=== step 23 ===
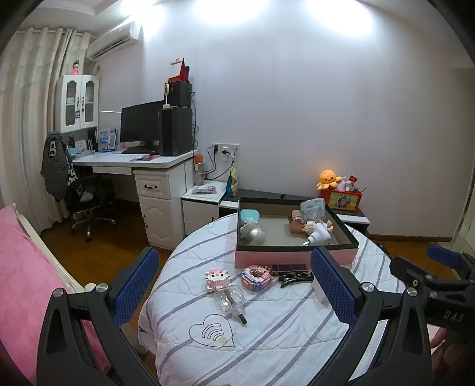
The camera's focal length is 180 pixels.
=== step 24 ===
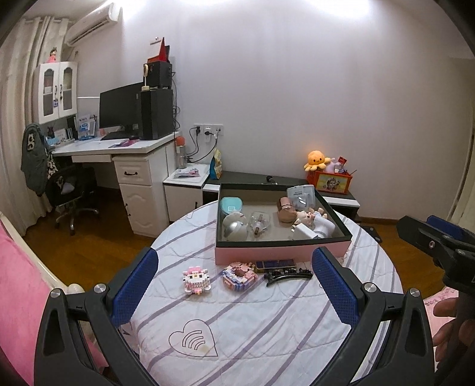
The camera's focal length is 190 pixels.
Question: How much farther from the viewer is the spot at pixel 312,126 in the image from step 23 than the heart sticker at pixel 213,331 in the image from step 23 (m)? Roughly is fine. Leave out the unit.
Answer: 1.1

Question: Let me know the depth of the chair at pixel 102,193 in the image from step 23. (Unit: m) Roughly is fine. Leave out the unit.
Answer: 1.5

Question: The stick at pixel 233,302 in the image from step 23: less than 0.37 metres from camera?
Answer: Yes.

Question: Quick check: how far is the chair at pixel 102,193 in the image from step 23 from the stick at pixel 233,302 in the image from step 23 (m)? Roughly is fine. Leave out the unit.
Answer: 1.8

